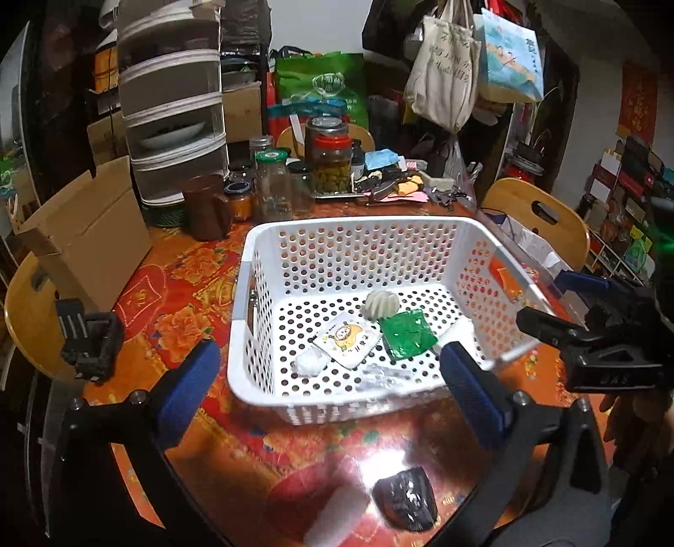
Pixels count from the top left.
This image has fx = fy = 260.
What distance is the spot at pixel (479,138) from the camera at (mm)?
862mm.
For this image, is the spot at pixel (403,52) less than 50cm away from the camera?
Nope.
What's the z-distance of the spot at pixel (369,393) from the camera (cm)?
14.9cm.
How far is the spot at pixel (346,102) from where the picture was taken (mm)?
908mm.
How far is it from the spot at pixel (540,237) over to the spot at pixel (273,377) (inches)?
31.6in.
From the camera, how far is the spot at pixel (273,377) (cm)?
26.3cm.
